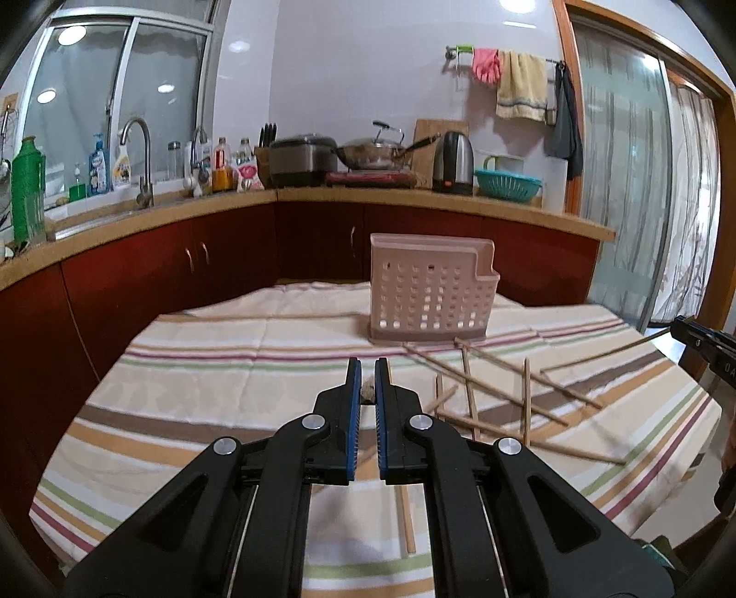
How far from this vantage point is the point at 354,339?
412 mm

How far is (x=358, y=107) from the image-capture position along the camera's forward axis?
126.0cm

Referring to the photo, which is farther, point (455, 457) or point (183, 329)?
point (183, 329)

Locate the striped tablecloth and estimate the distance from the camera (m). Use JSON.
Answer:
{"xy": [207, 368], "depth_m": 0.325}

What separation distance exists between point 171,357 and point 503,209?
81.1 centimetres

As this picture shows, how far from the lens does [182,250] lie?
647 mm

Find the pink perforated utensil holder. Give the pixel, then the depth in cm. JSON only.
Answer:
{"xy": [430, 296], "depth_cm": 37.3}

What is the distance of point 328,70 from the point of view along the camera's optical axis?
48.27 inches

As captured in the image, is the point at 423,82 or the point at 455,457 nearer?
the point at 455,457

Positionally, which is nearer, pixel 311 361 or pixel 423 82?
pixel 311 361

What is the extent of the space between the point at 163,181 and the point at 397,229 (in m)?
1.171

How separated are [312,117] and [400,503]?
1.726 metres

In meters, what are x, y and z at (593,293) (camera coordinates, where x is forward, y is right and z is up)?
(1.281, 1.330, 0.021)

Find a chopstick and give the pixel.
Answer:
(366, 391)

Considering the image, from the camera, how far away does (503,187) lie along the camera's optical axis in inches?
35.93

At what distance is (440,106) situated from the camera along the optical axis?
1.106m

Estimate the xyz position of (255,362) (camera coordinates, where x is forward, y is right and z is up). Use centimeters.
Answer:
(34.8, -14.9, -8.7)

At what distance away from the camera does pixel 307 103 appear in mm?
1352

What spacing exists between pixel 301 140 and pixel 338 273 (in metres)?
0.574

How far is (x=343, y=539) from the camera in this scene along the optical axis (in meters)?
0.151
